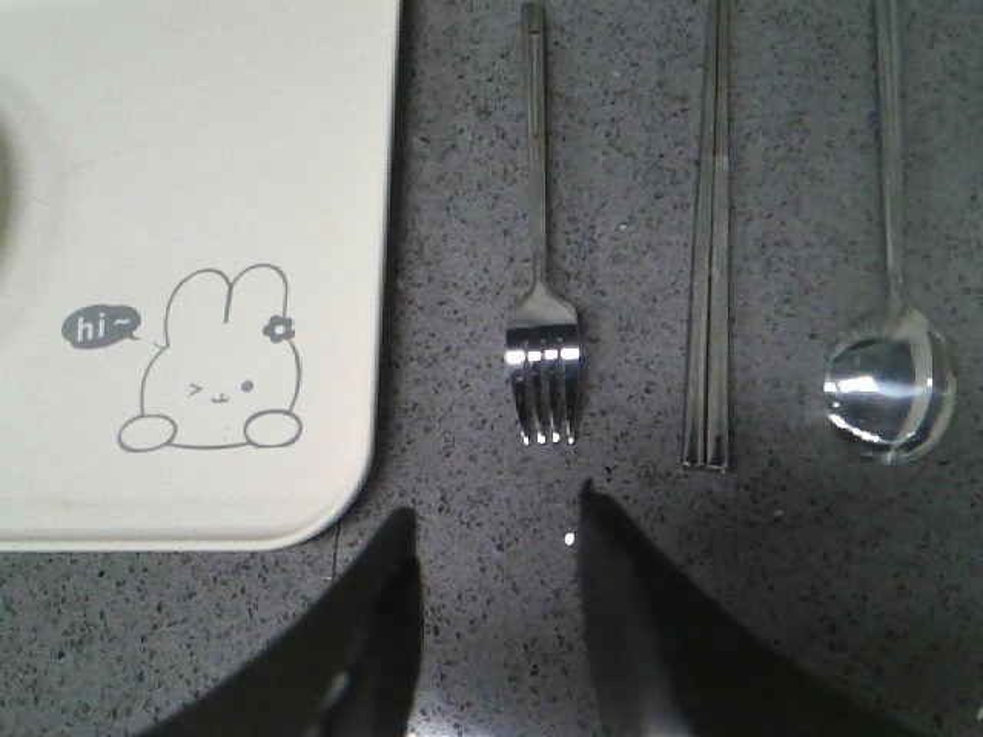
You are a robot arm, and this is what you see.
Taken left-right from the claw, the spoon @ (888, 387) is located twelve centimetres to the right.
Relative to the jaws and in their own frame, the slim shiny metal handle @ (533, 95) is one centimetre to the right, six centimetres up and twenty-two centimetres forward.
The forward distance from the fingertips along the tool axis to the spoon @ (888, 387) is twelve centimetres.
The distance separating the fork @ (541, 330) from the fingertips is fifteen centimetres.
